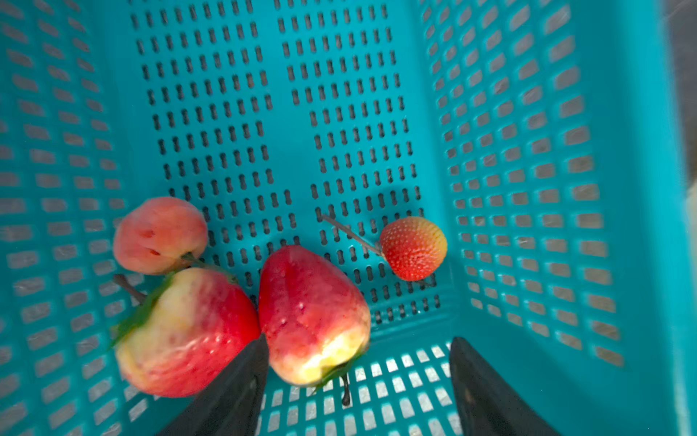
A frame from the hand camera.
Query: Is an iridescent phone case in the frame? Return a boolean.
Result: false
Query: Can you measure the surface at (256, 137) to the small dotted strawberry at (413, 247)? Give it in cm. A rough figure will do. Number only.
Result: 12
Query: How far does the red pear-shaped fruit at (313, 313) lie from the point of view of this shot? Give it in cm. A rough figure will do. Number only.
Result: 13
